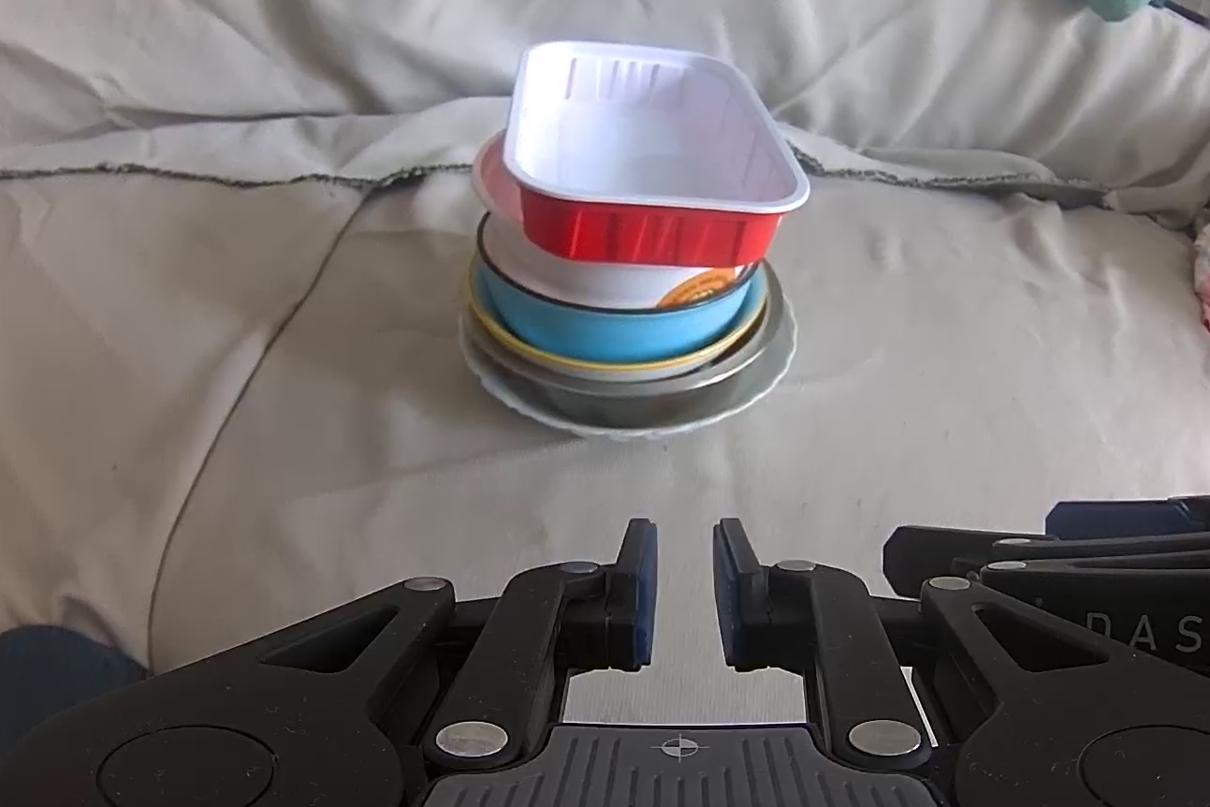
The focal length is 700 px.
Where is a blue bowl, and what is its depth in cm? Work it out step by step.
Pixel: (615, 337)
Opposite edges: (493, 308), (733, 321)
Span in pixels = sqrt((733 - 493)^2 + (321 - 308)^2) = 240 px
Real span ≈ 11.1 cm
Depth = focal length * real span / span in pixels = 700 * 11.1 / 240 = 32.4 cm
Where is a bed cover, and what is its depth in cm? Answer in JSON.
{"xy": [209, 413], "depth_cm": 35.1}
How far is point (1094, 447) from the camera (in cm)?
39.8
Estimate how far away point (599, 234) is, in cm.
24.8
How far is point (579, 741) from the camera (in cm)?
6.1
